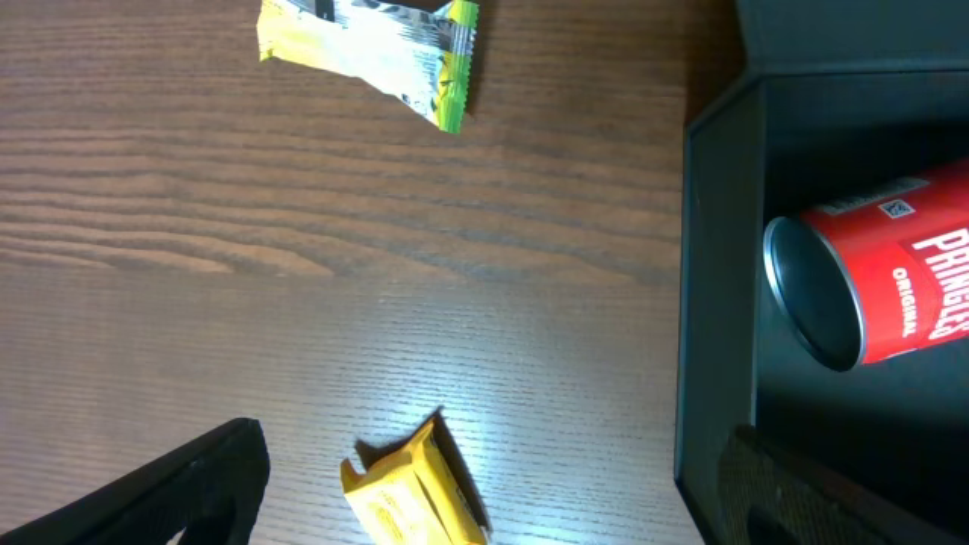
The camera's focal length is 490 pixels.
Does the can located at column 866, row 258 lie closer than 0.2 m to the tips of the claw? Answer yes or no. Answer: Yes
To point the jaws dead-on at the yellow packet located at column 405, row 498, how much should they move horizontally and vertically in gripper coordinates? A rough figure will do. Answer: Move 4 cm to the left and 14 cm down.
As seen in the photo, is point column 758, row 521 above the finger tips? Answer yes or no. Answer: No.
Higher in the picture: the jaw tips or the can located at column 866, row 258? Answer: In the picture, the can located at column 866, row 258 appears higher than the jaw tips.
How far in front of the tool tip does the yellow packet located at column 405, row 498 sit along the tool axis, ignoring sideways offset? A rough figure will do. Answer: Looks like 10 cm.
